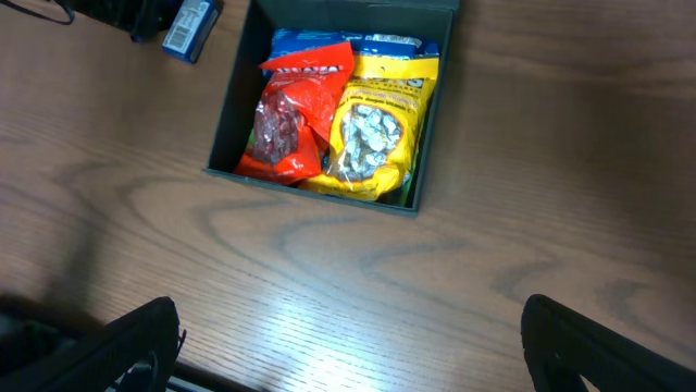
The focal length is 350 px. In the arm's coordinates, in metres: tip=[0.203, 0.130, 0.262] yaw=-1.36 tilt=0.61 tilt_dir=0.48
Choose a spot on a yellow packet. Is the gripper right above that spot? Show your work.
Yellow packet: pixel (383, 105)
Spot straight below the gripper: (394, 270)
Offset right in the picture: about -0.005 m
Offset up in the picture: about 0.150 m
Picture right, in the arm's axes = (cos(yaw), sin(yaw)) = (cos(-1.36), sin(-1.36)) = (0.209, -0.978)
Picture up, in the arm's axes = (-sin(yaw), cos(yaw)) = (0.978, 0.209)
Move = offset right * picture right + offset up * picture up = -0.005 * (0.209, -0.978) + 0.150 * (0.978, 0.209) = (0.146, 0.036) m
Target = tip + move = (0.203, 0.130) + (0.146, 0.036) = (0.349, 0.166) m
Distance to move = sqrt(0.146^2 + 0.036^2) = 0.150 m
Lined up (within 0.02 m)? 0.150 >= 0.02, so no
